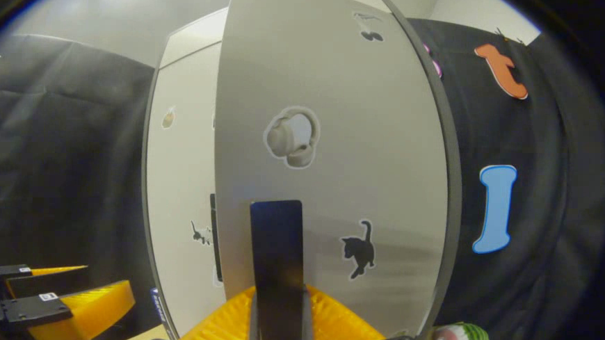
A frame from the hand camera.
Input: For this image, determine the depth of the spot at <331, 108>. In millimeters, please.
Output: Approx. 165mm
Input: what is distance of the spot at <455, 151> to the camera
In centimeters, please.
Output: Approx. 20.2cm
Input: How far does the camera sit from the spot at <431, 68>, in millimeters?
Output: Approx. 215mm
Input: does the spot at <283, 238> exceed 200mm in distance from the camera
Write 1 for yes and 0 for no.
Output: 0
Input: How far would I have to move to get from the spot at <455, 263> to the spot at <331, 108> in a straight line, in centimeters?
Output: Approx. 70.3cm
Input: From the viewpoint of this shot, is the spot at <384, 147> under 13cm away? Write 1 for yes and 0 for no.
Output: 0
